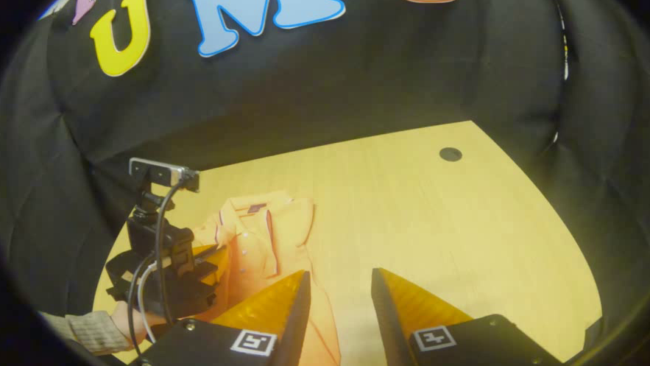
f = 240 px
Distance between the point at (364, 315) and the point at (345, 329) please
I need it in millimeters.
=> 36 mm
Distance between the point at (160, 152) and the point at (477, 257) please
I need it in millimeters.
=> 884 mm
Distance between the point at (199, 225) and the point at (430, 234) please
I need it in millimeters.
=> 520 mm
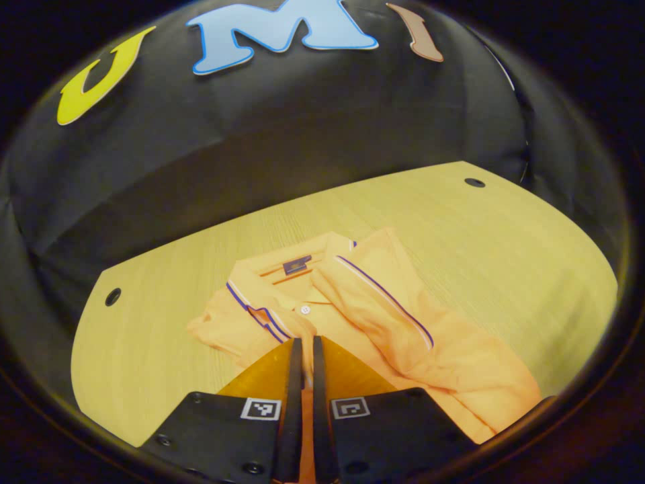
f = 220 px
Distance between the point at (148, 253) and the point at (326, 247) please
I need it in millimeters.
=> 446 mm
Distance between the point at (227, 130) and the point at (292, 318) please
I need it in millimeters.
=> 414 mm
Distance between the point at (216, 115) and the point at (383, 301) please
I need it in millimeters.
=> 465 mm
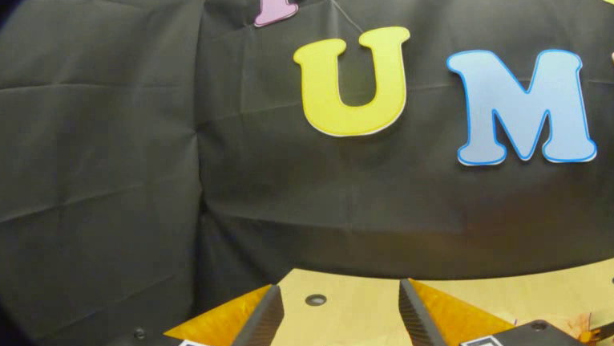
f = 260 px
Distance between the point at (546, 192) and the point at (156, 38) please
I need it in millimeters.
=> 1721 mm
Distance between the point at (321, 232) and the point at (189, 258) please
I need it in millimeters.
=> 579 mm
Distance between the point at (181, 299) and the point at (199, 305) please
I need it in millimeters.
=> 103 mm
